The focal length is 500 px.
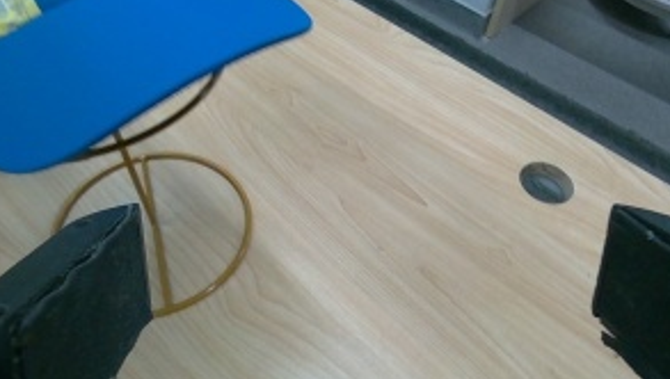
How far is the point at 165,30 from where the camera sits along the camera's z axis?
174mm

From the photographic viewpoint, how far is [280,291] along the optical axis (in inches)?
14.80

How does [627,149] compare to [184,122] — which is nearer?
[184,122]

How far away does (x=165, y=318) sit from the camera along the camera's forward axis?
35.6 centimetres

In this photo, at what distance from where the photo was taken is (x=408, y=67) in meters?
0.551

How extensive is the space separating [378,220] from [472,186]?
0.097 meters

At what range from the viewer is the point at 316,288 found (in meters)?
0.379

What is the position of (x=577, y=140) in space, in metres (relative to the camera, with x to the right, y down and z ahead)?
(0.242, -0.049, 0.498)

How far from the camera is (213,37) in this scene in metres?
0.172

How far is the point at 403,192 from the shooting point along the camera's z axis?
0.441 meters

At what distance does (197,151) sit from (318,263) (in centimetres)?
15.9

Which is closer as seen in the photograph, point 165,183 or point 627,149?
point 165,183

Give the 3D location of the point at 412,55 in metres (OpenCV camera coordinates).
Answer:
(0.087, -0.151, 0.563)

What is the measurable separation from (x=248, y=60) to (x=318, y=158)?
16.0 cm

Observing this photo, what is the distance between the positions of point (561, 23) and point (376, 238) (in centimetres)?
157.0

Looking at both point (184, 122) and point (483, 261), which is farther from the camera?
point (184, 122)

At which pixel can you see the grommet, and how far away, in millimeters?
(545, 179), 463 millimeters

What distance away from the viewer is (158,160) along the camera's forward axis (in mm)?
446
